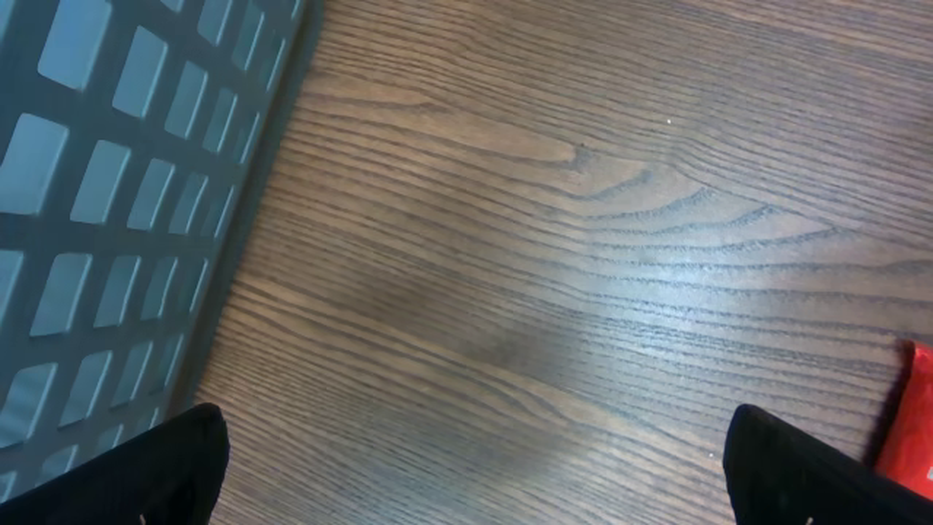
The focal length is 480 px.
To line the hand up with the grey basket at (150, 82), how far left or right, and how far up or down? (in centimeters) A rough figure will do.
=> left by 10 / up by 6
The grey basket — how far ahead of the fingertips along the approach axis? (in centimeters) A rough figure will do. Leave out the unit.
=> 9
